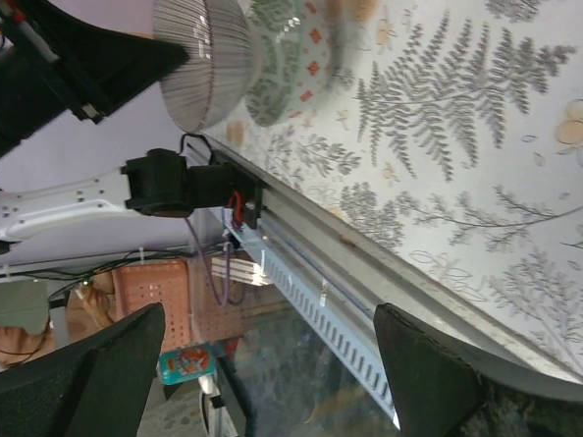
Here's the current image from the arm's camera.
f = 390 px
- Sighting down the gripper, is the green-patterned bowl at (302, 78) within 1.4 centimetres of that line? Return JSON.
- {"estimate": false}
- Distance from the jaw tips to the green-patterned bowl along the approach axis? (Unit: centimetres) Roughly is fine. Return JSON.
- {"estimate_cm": 21}
